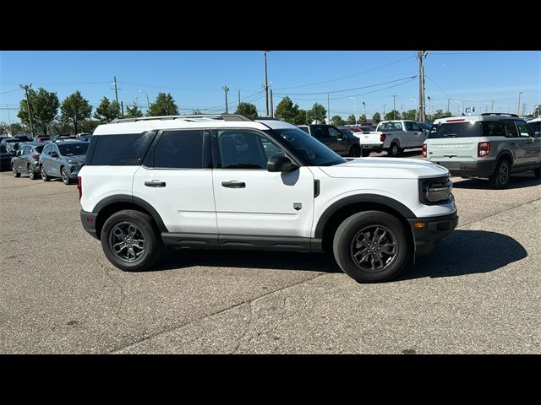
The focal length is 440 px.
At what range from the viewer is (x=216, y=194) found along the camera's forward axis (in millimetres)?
5168

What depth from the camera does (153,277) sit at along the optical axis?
539cm

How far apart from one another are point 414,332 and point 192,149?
3.24m

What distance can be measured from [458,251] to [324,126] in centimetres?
1501

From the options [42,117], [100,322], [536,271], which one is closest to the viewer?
[100,322]

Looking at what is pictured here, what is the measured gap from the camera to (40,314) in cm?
438

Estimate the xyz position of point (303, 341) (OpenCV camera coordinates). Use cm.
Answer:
(27, 114, 360)

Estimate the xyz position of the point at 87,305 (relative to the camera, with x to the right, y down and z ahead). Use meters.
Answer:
(-1.89, 1.07, 4.54)

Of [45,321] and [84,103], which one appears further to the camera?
[84,103]

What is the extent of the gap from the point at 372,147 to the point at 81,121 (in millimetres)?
59159

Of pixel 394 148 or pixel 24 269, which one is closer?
pixel 24 269

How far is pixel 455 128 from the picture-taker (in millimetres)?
11430

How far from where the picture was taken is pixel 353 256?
15.8 feet

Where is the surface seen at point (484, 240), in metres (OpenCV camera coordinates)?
(3.10, 0.56, 6.37)

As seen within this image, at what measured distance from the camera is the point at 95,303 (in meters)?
4.60

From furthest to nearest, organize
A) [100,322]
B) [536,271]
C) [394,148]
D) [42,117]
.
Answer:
[42,117], [394,148], [536,271], [100,322]

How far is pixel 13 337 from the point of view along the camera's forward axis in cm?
387

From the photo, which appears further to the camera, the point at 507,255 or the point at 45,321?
the point at 507,255

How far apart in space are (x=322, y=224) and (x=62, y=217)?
7.08 metres

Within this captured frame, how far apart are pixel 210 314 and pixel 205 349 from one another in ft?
2.27

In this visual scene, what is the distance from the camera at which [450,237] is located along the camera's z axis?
6.63m

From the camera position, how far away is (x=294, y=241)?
4977 mm

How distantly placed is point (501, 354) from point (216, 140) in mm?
3627
